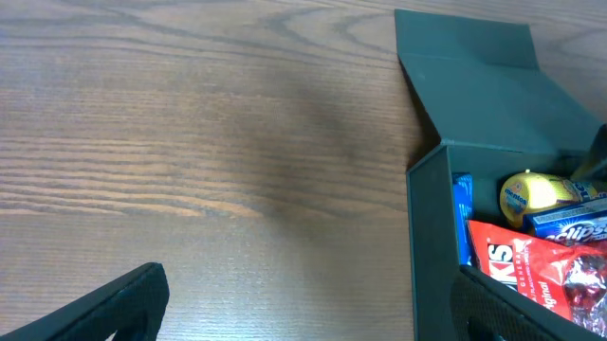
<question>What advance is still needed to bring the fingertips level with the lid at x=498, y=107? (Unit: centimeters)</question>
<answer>25.5 cm</answer>
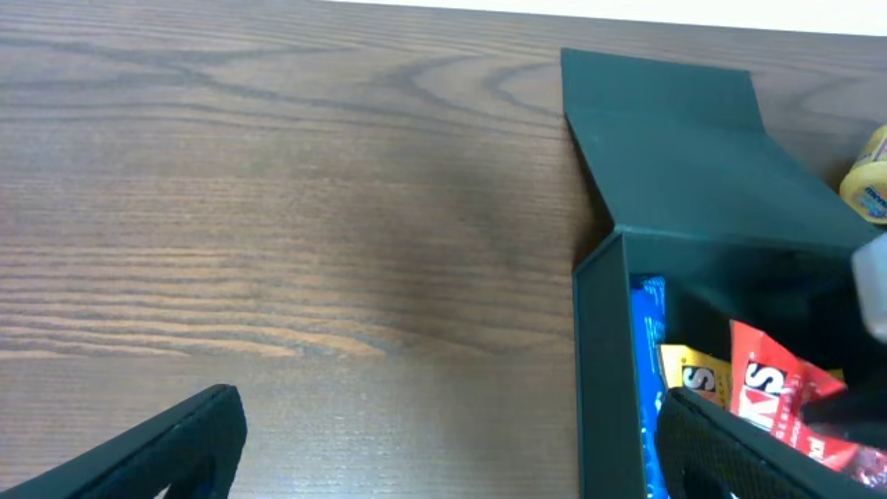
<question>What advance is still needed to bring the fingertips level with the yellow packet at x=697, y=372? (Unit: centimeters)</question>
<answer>15.5 cm</answer>
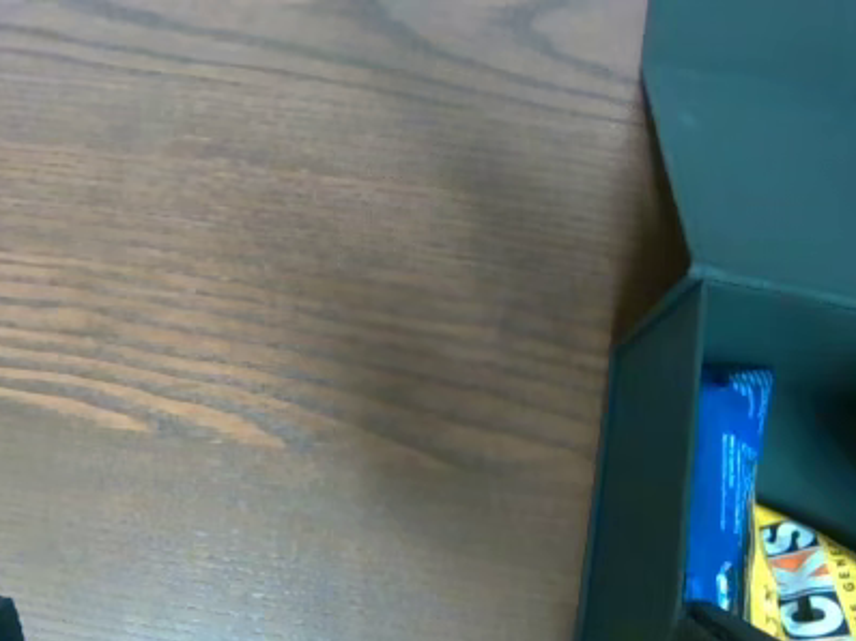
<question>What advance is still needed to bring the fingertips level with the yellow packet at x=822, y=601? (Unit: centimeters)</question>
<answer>11.6 cm</answer>
